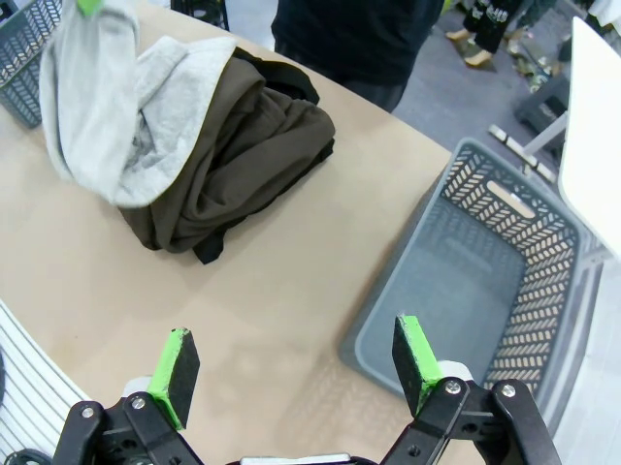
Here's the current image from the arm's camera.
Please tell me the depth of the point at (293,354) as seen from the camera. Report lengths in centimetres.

40.7

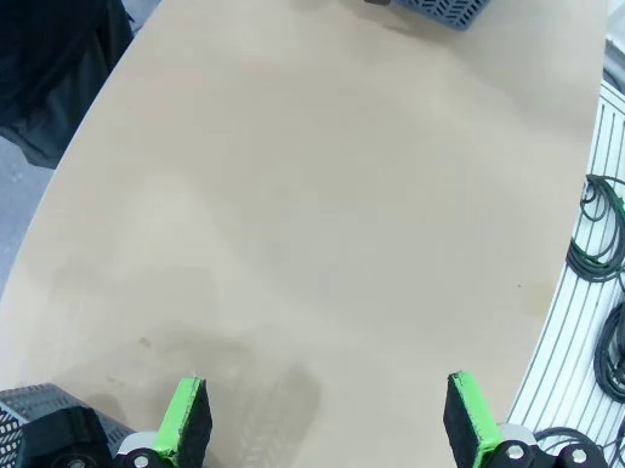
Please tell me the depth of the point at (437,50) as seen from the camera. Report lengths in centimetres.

50.8

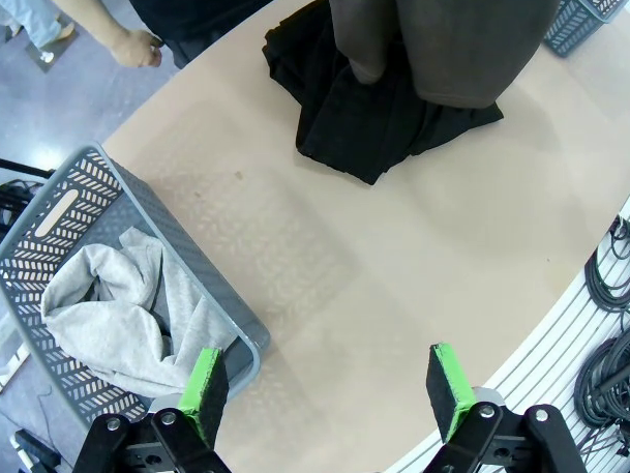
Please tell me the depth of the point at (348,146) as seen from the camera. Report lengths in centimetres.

40.4

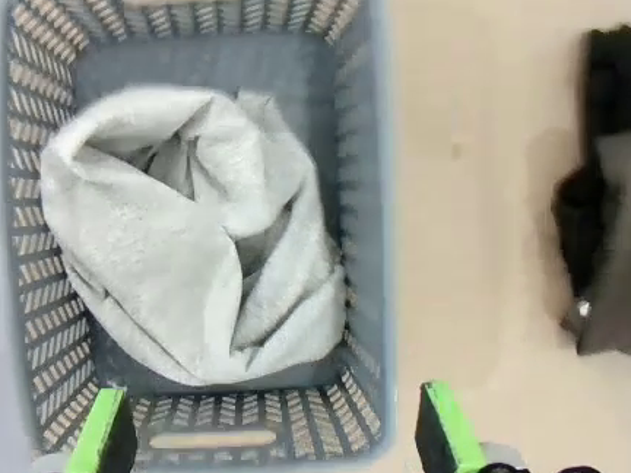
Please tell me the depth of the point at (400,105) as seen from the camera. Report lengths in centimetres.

40.9

